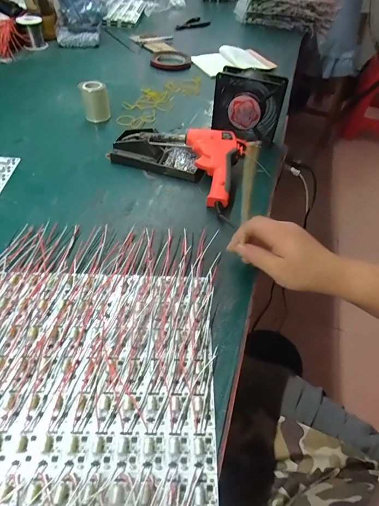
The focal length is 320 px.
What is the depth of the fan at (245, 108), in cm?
58.7
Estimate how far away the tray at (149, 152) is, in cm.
55.1
